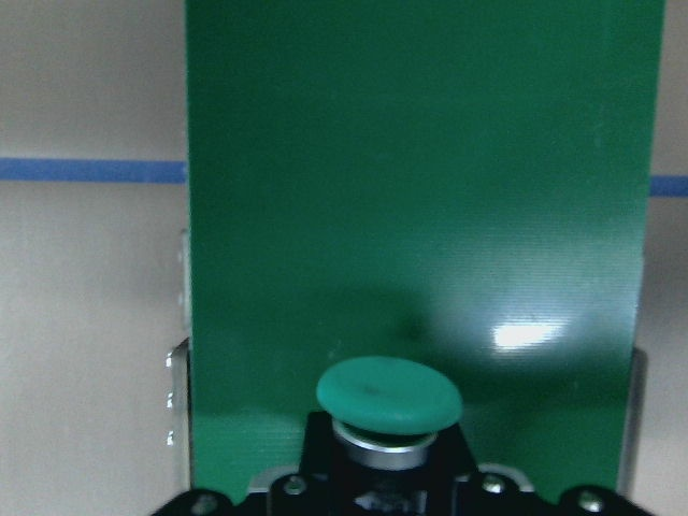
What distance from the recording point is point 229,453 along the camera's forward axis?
0.166 metres

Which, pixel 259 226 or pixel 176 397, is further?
pixel 176 397

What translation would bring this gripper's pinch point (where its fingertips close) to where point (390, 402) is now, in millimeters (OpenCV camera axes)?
(0, -18, -22)

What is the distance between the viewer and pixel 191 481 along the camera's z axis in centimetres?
16.7

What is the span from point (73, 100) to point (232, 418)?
0.523 ft

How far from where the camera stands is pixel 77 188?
22.5cm

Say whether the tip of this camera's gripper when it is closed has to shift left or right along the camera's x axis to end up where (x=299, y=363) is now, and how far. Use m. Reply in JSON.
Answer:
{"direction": "left", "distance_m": 0.028}

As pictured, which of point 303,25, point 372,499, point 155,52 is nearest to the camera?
point 372,499

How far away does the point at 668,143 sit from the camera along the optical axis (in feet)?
0.766

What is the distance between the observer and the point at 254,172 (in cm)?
15.4

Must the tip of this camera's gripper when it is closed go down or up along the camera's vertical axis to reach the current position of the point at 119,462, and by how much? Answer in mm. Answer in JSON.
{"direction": "down", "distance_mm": 42}

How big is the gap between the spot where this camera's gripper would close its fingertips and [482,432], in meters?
0.035

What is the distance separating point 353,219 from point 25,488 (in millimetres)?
220

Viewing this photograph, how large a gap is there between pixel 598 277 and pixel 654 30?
0.260 ft

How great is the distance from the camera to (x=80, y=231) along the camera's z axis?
0.748 ft

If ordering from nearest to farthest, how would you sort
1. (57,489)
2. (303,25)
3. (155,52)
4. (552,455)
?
(303,25)
(552,455)
(155,52)
(57,489)

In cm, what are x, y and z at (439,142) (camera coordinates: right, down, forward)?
(2.8, -3.6, 15.6)

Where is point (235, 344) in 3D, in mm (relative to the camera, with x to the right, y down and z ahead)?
(-37, 28, 162)

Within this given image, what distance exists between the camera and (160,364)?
23.7 cm

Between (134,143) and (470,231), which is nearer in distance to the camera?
(470,231)

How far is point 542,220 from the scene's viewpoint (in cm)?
16.0

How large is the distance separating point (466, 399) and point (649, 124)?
107 millimetres

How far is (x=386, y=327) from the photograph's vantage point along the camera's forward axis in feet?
0.535

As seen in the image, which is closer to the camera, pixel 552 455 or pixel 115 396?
pixel 552 455

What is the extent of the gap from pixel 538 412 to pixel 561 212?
68 mm

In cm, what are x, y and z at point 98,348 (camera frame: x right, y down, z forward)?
(-11.9, 4.3, 23.5)

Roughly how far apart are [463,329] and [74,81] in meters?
0.197
